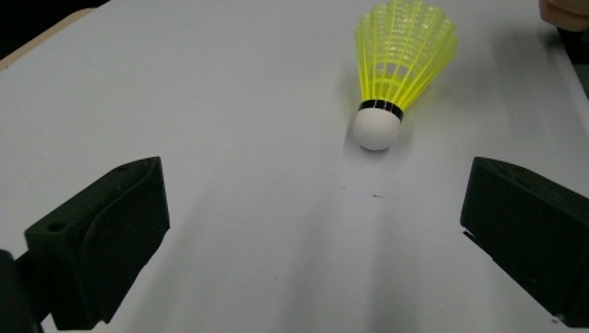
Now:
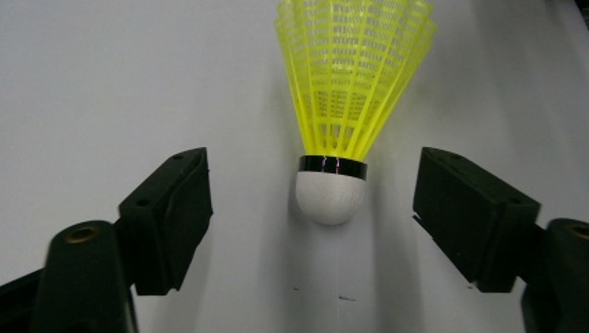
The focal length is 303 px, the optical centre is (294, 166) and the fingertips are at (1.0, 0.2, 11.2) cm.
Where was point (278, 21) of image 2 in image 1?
[358, 29]
